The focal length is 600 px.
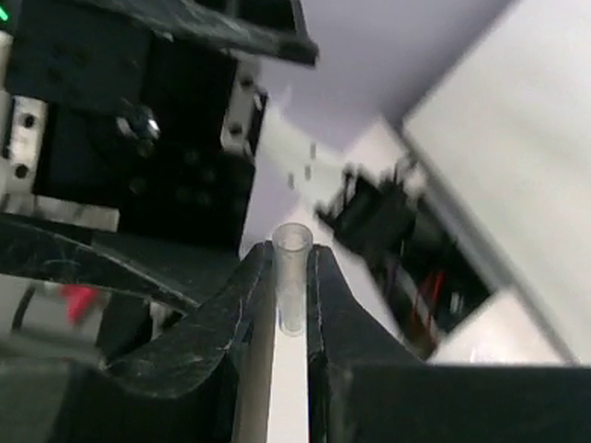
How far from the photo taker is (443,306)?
60.5 centimetres

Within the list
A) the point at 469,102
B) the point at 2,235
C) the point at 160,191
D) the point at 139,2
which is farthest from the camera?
the point at 469,102

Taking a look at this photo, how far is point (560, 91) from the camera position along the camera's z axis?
62.6 centimetres

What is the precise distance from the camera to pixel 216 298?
106 mm

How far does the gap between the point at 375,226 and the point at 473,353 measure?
0.15 m

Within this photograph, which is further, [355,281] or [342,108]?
[342,108]

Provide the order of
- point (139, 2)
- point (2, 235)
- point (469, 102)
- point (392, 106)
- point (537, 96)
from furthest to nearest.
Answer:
point (392, 106) > point (469, 102) > point (537, 96) > point (2, 235) > point (139, 2)

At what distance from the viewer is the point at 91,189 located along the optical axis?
23.8cm

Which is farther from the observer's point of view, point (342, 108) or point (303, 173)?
point (342, 108)

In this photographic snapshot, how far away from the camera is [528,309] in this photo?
52.9cm

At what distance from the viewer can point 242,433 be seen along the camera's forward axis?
0.231ft

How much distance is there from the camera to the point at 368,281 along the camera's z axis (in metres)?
0.73

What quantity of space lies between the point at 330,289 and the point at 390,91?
0.79 m

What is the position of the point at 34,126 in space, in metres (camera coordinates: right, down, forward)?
(-0.101, -0.037, 0.229)

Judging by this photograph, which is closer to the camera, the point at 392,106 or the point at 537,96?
the point at 537,96

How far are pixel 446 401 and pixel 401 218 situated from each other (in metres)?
0.55

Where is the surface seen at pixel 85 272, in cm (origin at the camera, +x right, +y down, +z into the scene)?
(-7.3, 1.8, 21.0)

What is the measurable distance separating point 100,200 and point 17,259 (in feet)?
0.12

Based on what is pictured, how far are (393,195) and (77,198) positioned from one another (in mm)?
377

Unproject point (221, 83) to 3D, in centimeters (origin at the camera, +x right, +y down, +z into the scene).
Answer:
(-3.0, -5.6, 23.8)

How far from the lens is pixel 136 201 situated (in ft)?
0.79

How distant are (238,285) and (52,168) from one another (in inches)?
5.96

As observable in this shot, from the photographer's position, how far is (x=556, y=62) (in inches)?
25.61
